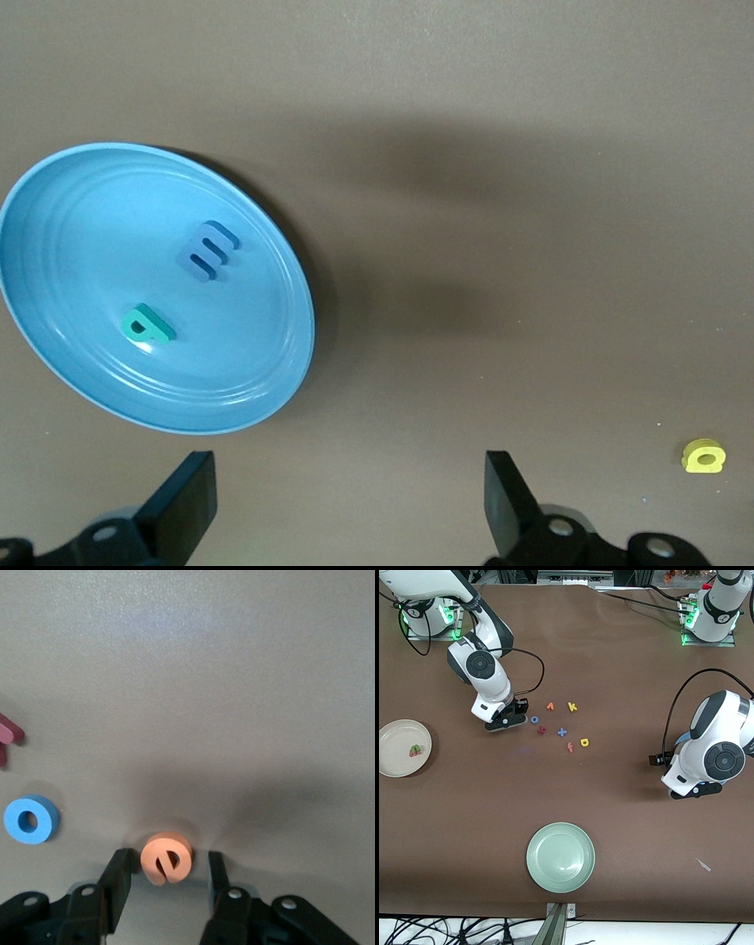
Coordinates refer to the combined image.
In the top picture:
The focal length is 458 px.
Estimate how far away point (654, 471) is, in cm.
33.1
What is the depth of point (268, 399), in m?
0.304
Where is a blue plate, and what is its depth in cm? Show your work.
Pixel: (71, 190)
Edge pixels: (16, 184), (294, 392)
Size in the image = √((294 - 16)² + (392 - 184)²) = 347 px
Real size ≈ 19.4 cm
Depth = focal length · real size / size in the image = 458 · 19.4 / 347 = 25.6 cm
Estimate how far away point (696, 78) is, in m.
0.222
